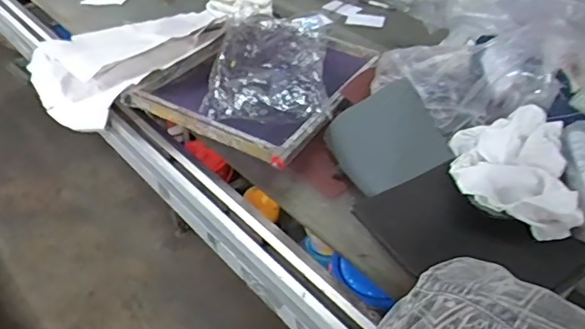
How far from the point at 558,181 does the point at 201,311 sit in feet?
3.759

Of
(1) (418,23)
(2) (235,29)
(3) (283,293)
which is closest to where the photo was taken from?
(3) (283,293)

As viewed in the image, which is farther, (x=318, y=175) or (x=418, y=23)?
(x=418, y=23)

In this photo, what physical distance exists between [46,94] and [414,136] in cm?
85.7

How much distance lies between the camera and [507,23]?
1.071m

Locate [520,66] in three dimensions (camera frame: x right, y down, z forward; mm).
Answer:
(409, -175, 969)

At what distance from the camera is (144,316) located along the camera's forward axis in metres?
1.606

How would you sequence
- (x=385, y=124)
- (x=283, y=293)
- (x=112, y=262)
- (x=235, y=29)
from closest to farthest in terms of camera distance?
(x=283, y=293) → (x=385, y=124) → (x=235, y=29) → (x=112, y=262)

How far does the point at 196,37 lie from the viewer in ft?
4.323

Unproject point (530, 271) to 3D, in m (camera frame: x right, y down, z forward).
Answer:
(0.323, 0.144, 0.733)

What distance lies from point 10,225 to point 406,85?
153.6 centimetres

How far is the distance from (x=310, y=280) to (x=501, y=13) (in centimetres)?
67.7

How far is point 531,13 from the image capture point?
1.019 metres

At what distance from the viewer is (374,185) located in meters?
0.926

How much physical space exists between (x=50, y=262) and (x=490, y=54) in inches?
56.65

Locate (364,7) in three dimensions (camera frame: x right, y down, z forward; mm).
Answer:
(206, -446, 1537)

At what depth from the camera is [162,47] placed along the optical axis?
1280mm

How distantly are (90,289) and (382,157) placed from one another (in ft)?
3.741

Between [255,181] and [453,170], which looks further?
[255,181]

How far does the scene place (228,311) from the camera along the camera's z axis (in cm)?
163.9

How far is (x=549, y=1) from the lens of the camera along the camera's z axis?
1003 millimetres

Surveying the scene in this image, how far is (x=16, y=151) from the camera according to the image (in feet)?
6.995

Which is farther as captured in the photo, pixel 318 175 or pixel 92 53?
pixel 92 53
